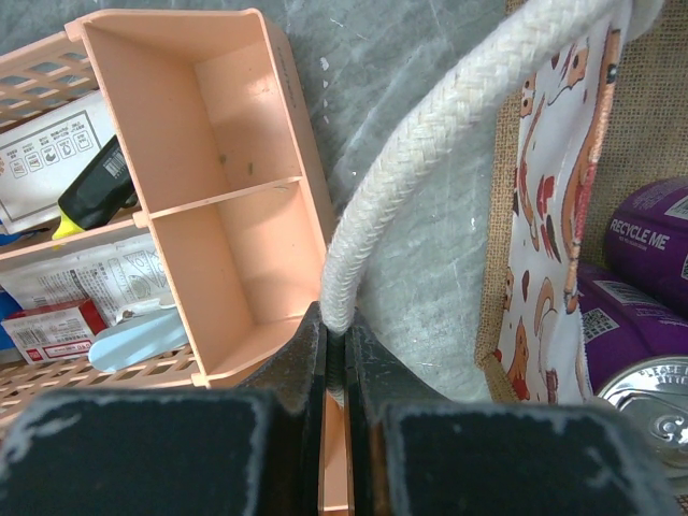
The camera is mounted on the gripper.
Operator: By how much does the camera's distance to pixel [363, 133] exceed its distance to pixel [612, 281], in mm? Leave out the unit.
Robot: 45
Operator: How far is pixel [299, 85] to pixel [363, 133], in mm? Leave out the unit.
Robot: 46
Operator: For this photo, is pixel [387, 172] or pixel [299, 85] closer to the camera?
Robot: pixel [387, 172]
